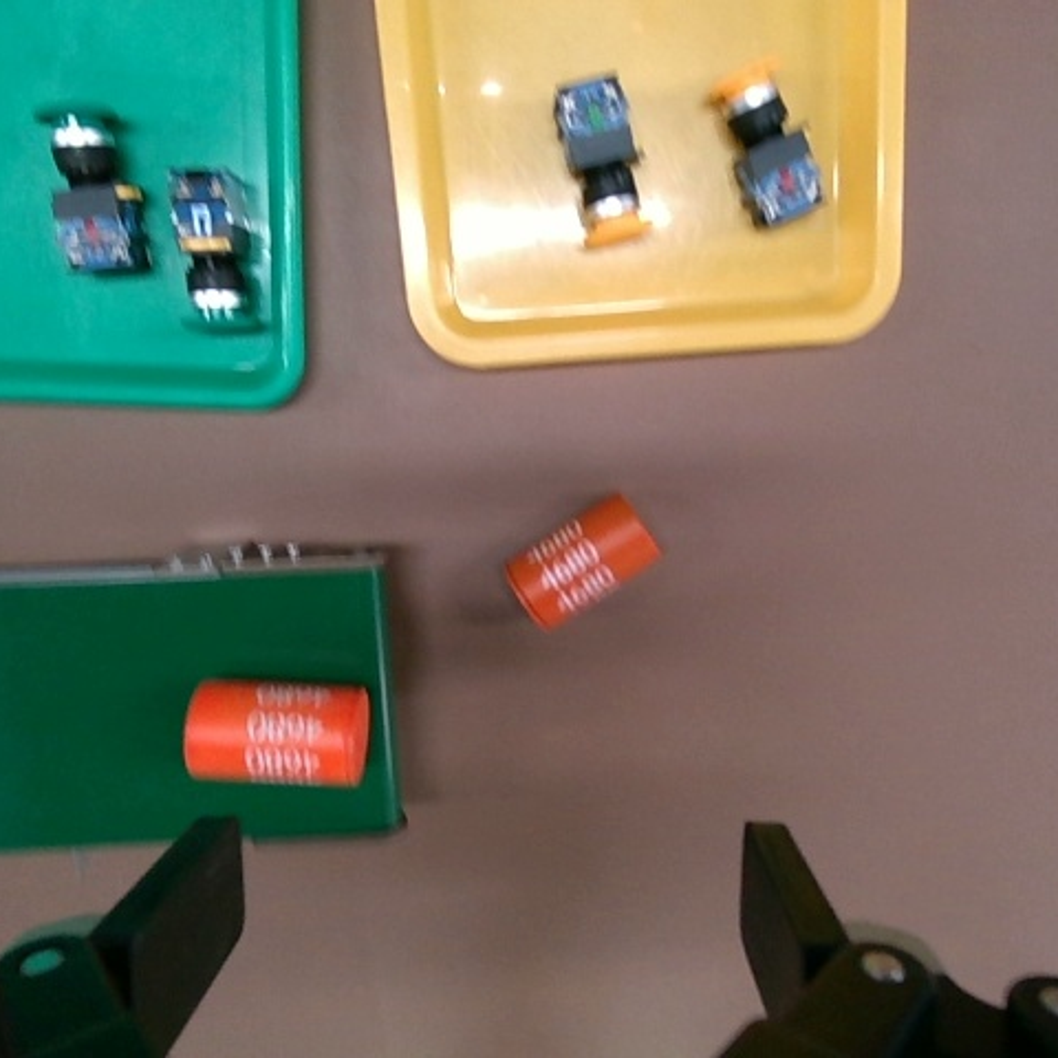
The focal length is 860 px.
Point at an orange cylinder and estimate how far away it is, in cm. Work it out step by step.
Pixel: (250, 728)
Edge pixels: (186, 728), (367, 738)
Size in pixels = sqrt((367 - 186)^2 + (738 - 728)^2) = 181 px
Physical size: about 8.9 cm
Depth = focal length * physical size / size in pixels = 860 * 8.9 / 181 = 42.3 cm
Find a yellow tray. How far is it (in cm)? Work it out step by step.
Pixel: (503, 285)
Edge pixels: (397, 184), (900, 184)
Size in pixels = 900 - 397 = 503 px
Physical size: about 26.6 cm
Depth = focal length * physical size / size in pixels = 860 * 26.6 / 503 = 45.5 cm
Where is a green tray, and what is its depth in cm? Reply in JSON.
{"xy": [18, 699], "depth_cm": 43.7}
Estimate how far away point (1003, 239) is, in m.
0.485
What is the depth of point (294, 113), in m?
0.433
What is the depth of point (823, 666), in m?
0.537
